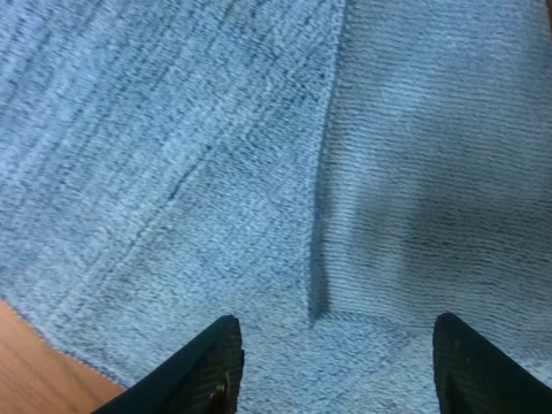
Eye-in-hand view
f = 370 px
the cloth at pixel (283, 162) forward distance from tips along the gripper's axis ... 6.5 cm.
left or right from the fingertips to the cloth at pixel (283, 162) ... Left.
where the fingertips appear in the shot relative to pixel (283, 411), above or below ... Above.
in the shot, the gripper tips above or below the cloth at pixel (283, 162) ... Below.
